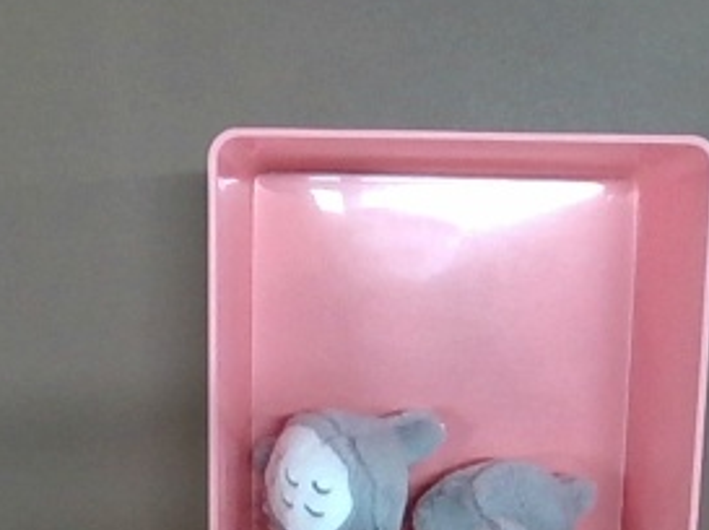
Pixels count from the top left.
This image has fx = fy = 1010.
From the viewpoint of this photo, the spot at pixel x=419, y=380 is 22.9in away.
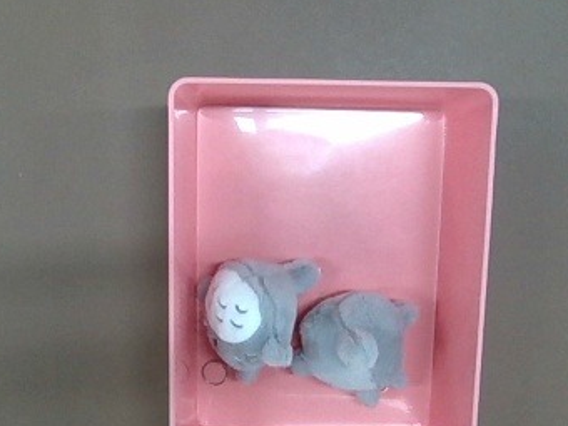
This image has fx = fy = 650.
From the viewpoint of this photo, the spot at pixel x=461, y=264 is 21.1in away.
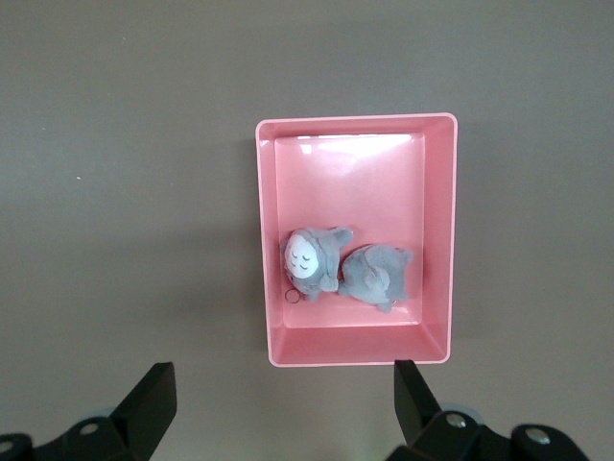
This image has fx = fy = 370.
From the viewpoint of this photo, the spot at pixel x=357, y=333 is 22.4in away.
